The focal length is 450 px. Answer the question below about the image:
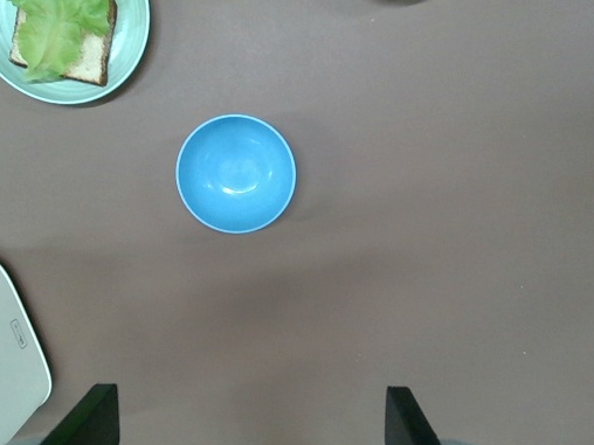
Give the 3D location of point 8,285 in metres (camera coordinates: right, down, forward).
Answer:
(-0.366, 0.080, 0.561)

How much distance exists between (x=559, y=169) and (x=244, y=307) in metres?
0.443

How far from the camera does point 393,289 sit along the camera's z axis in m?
0.608

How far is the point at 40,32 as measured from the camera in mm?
487

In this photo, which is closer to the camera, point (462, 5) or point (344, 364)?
point (462, 5)

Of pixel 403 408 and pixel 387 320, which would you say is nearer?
pixel 403 408

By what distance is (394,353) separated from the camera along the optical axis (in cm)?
62.8

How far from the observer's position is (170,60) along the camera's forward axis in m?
0.532

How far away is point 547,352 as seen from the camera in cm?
64.0

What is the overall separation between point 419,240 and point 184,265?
30.8 cm

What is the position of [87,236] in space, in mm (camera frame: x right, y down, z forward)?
(-270, 18, 572)

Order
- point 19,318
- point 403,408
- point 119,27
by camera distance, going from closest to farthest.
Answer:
point 403,408 < point 119,27 < point 19,318

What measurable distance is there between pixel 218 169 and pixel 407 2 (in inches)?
11.68

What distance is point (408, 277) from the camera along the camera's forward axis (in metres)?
0.605

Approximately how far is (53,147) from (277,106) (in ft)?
0.921

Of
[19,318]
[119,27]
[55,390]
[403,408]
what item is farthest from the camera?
[55,390]

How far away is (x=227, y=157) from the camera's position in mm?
546

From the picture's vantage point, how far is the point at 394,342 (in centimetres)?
62.5

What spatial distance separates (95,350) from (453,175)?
1.734 feet

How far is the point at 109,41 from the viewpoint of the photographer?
20.24 inches

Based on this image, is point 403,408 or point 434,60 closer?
point 403,408

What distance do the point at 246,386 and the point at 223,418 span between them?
0.202 feet

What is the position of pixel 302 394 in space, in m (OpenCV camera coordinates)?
(0.007, 0.242, 0.636)
